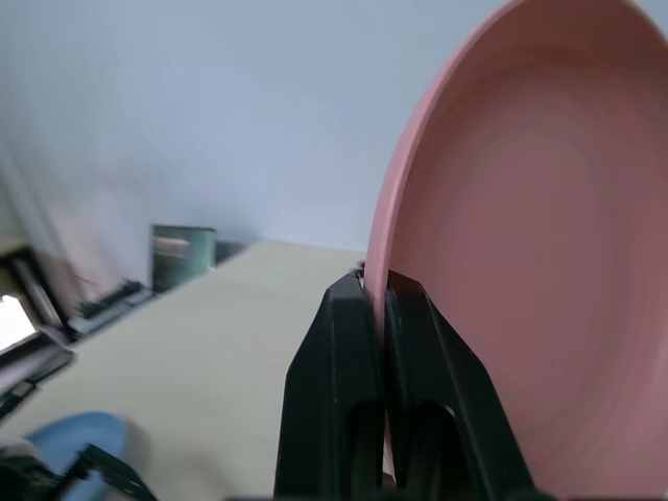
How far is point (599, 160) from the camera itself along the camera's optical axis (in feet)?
0.516

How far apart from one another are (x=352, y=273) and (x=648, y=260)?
0.157 m

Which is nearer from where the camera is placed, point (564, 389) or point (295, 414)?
point (295, 414)

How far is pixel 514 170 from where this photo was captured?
0.135 meters

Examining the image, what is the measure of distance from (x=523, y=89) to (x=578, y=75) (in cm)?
2.7

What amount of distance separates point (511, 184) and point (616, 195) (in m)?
0.062

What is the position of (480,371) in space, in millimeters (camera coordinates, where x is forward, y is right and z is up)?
(67, 24, -19)

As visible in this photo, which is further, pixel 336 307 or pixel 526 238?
pixel 526 238

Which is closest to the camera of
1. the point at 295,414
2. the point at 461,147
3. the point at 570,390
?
the point at 295,414

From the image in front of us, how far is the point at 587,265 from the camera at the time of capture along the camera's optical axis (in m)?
0.160

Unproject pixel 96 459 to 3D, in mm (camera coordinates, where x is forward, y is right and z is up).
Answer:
(270, -155, -139)

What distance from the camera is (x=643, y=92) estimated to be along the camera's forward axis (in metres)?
0.149

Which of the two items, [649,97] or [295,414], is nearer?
[295,414]

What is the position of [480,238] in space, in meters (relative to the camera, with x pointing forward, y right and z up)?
(0.128, 0.047, 0.004)

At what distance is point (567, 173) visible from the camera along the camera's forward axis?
0.150m

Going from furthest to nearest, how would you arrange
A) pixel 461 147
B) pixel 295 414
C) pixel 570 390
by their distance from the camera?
pixel 570 390 → pixel 461 147 → pixel 295 414

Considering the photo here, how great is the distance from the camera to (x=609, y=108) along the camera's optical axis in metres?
0.151

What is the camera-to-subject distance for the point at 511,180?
135 mm

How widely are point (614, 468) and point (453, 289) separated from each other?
9.9 centimetres

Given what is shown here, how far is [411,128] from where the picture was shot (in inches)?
3.26

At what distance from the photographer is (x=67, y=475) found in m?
0.261

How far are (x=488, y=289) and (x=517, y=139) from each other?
0.050 meters

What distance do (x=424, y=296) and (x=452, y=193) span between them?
0.184ft
